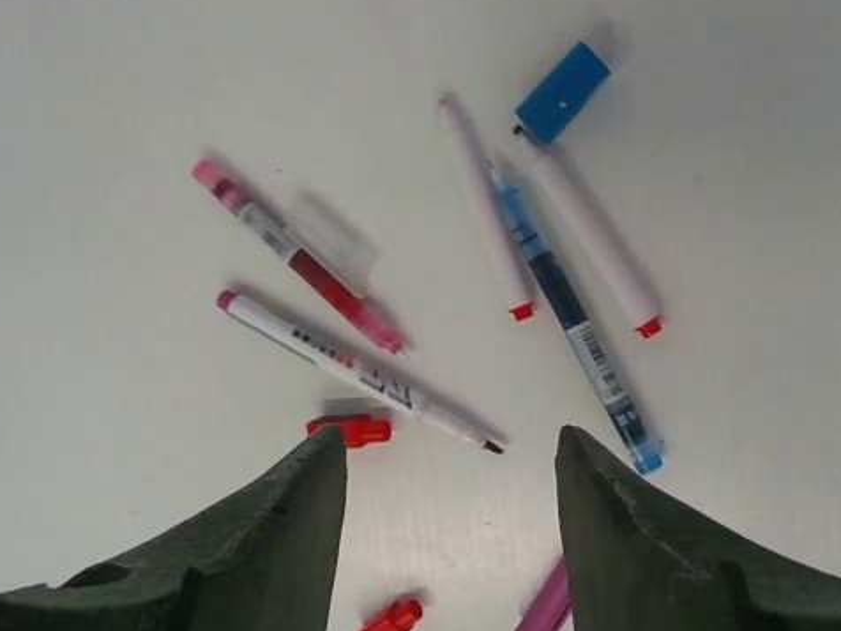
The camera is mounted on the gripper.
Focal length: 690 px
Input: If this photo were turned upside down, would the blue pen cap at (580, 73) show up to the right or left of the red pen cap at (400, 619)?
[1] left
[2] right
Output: 1
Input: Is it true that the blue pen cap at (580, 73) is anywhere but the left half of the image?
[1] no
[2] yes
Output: 2
